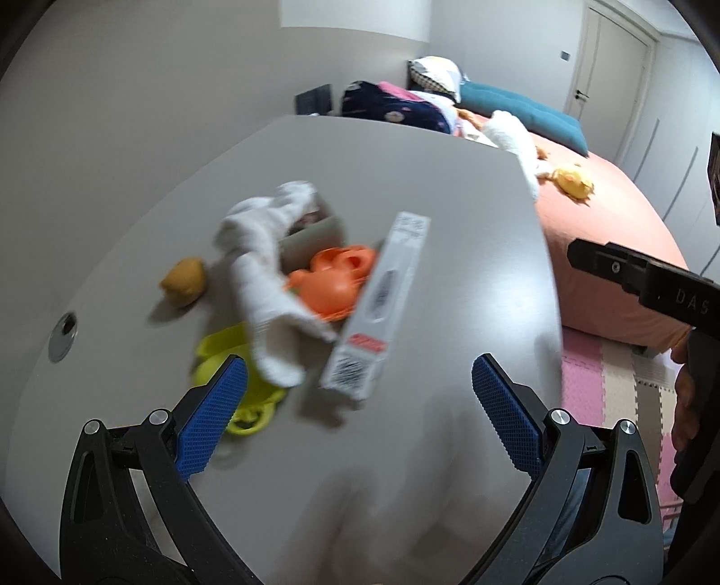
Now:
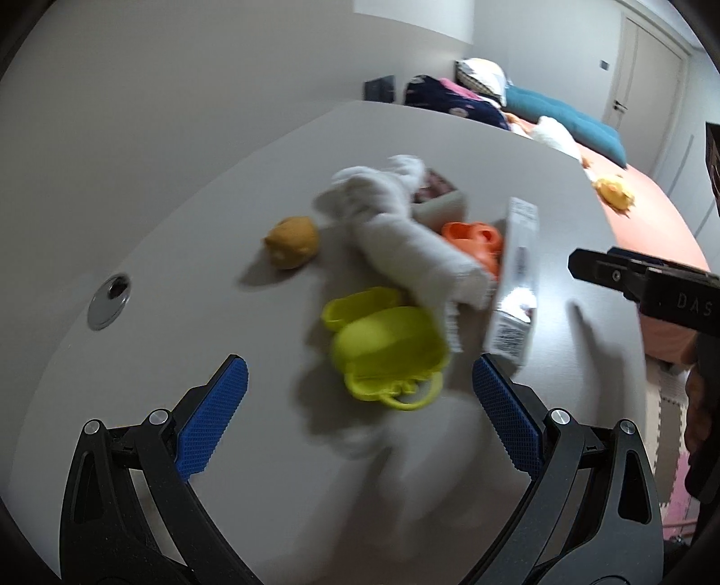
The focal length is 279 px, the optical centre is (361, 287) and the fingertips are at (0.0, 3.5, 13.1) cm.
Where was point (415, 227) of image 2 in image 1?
[256, 269]
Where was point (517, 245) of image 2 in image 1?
[387, 268]
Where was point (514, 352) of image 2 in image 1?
[356, 385]
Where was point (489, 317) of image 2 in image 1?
[332, 350]
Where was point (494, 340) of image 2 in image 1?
[333, 375]
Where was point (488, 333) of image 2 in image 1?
[327, 368]
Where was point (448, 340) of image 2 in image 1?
[271, 377]
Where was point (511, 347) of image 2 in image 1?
[353, 380]
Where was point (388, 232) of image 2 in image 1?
[237, 276]
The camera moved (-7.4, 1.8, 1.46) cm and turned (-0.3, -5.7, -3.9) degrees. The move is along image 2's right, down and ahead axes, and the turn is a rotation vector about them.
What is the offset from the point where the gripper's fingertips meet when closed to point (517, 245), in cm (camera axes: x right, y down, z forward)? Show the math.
Match in image 1: (387, 268)
Lens distortion: too large to triangulate
Estimated depth: about 17.6 cm
Right of the camera: about 11.2 cm
Down from the camera: about -3.0 cm
From the fingertips = (right, down, depth) - fingertips = (11.2, -3.0, 17.6) - (0.0, 3.5, 13.1) = (11.2, -6.5, 4.5) cm
Would closing now pinch that exact spot? no
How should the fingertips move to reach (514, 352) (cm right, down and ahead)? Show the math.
Match in image 1: (356, 385)
Lens distortion: too large to triangulate
Estimated depth: about 12.9 cm
Right of the camera: about 8.1 cm
Down from the camera: about 3.5 cm
From the fingertips = (right, down, depth) - fingertips = (8.1, 3.5, 12.9) - (0.0, 3.5, 13.1) = (8.1, 0.0, -0.2) cm
Would closing now pinch that exact spot? no
